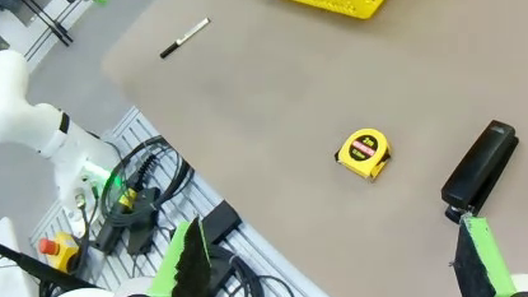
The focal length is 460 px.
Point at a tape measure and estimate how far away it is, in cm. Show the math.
Pixel: (364, 153)
Endpoints: (352, 171), (379, 131)
Span in the image = √((379 - 352)² + (171 - 131)²) = 48 px
Actual span ≈ 6.1 cm
Distance from the camera = focal length · actual span / span in the image = 460 · 6.1 / 48 = 58.5 cm
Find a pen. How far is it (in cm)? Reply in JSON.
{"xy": [166, 54], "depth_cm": 98.1}
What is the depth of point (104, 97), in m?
2.898
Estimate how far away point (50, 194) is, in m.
2.624
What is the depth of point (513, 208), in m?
0.459
